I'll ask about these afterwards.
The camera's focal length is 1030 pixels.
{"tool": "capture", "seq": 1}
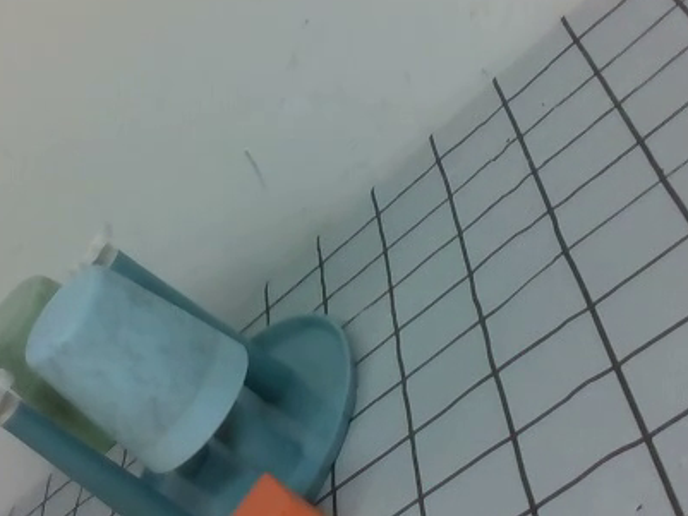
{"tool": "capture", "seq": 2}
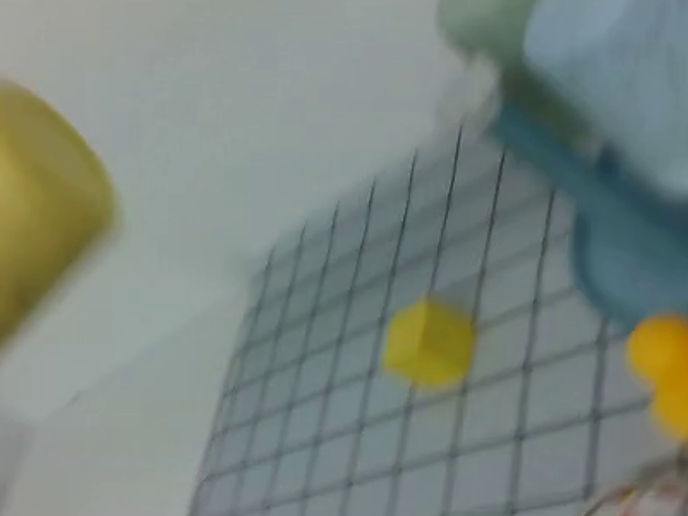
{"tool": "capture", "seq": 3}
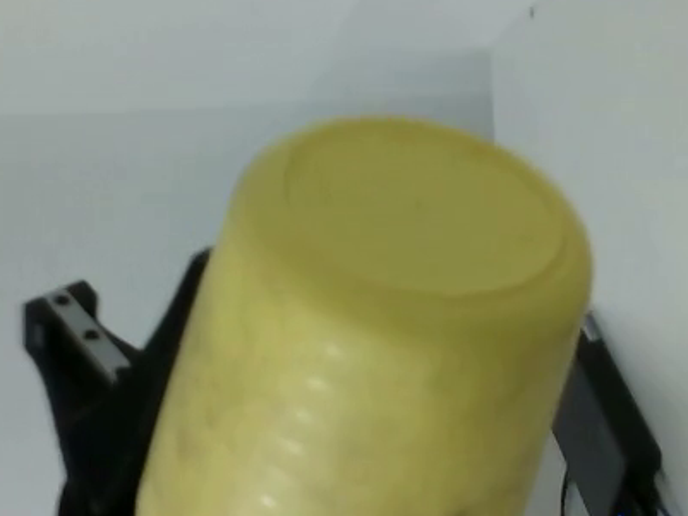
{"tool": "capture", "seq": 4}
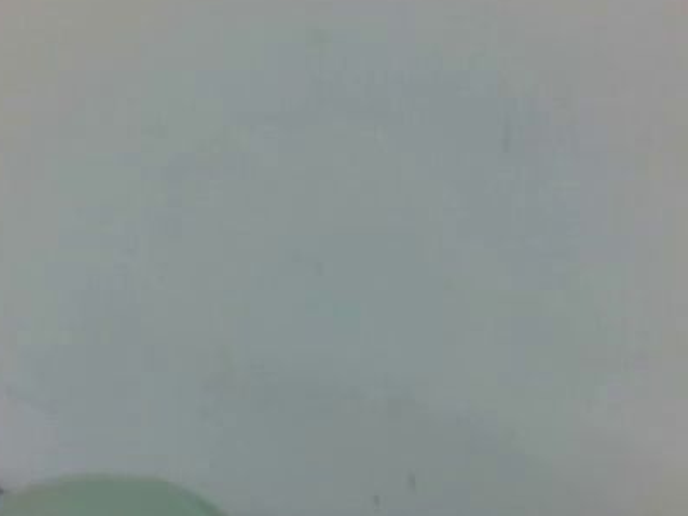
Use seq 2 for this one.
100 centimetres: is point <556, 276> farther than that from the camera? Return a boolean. False
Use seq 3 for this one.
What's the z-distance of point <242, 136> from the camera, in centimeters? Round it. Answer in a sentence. Relative to the camera, point <242, 136> sits at a depth of 104 centimetres.
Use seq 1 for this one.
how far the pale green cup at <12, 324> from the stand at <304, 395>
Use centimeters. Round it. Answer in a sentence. The distance separating the pale green cup at <12, 324> and the stand at <304, 395> is roughly 15 centimetres.
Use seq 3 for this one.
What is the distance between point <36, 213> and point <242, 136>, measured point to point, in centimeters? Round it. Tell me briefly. distance from point <36, 213> to point <242, 136> is roughly 22 centimetres
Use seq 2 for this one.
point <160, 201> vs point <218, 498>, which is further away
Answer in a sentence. From the camera's viewpoint, the farther of point <160, 201> and point <218, 498> is point <160, 201>.
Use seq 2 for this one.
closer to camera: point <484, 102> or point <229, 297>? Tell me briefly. Depth-wise, of point <484, 102> and point <229, 297>, the nearer is point <484, 102>.
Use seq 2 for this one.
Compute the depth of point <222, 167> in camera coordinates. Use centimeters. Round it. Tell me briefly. The camera is separated from point <222, 167> by 79 centimetres.
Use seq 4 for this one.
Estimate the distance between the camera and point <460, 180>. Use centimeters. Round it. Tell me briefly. In camera coordinates, point <460, 180> has a depth of 23 centimetres.
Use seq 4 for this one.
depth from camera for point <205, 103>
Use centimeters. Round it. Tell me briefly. The depth of point <205, 103> is 27 centimetres.
